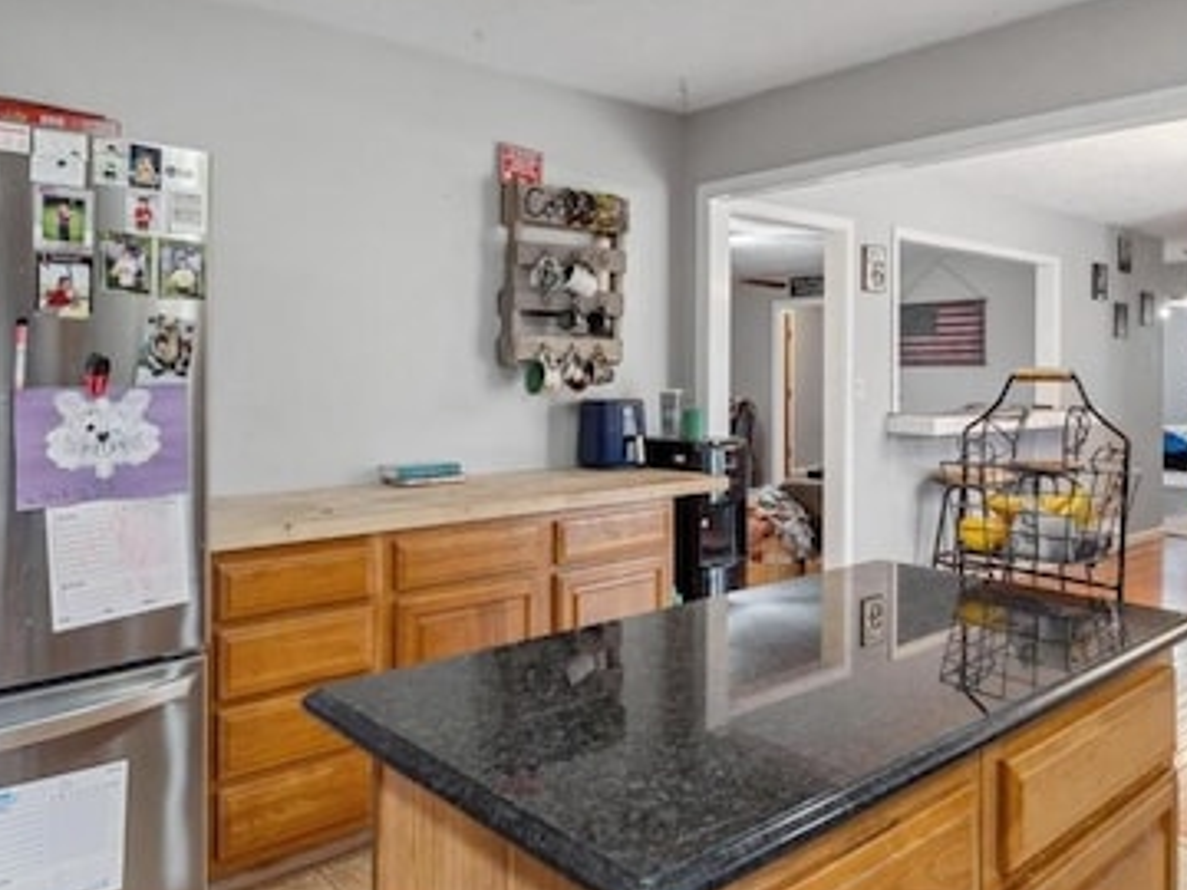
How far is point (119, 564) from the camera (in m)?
1.939
